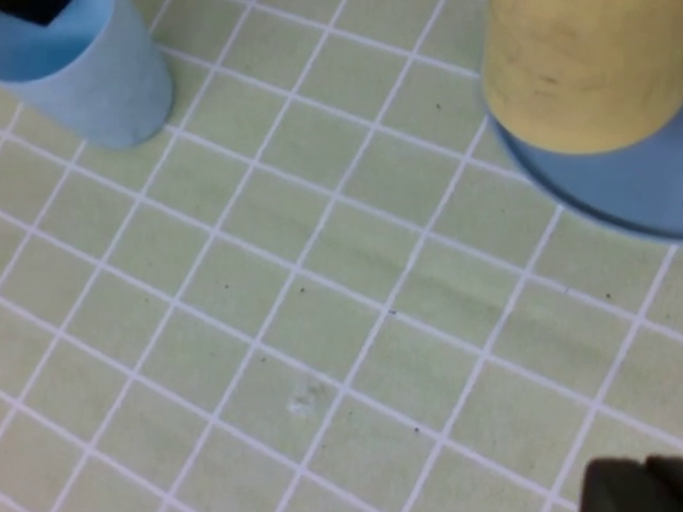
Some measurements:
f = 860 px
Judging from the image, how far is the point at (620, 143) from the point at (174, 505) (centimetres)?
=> 23.5 cm
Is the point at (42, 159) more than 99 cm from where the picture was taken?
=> Nope
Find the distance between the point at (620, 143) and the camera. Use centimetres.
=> 34.1 cm
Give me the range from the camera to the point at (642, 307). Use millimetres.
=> 368 mm
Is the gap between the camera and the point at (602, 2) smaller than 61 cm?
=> Yep
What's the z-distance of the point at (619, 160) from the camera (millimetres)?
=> 400 mm
